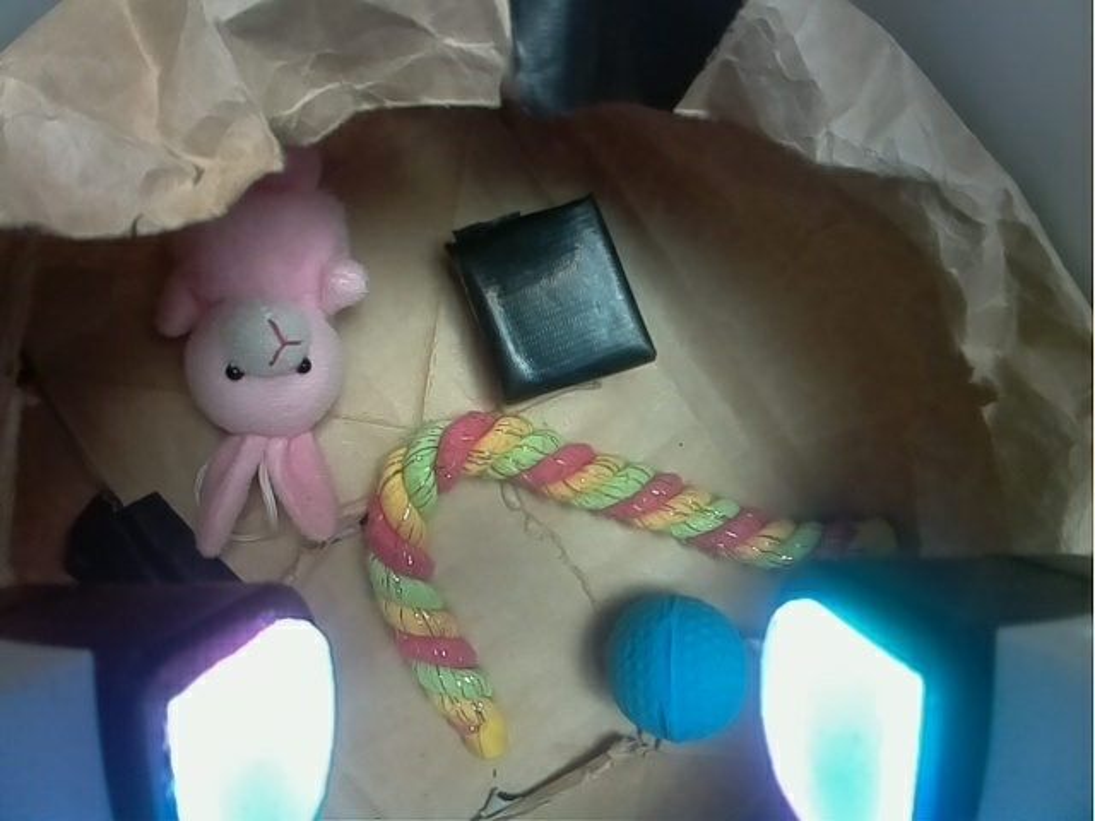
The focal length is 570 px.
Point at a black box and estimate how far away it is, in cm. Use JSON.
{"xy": [551, 295], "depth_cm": 15.1}
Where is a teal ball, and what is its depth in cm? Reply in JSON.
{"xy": [681, 667], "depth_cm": 15.3}
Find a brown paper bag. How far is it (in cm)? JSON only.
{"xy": [822, 342], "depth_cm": 15.9}
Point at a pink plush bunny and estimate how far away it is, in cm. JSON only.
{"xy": [266, 361], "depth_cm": 12.6}
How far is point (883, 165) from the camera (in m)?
0.091
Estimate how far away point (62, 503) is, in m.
0.146
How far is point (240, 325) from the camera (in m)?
0.124
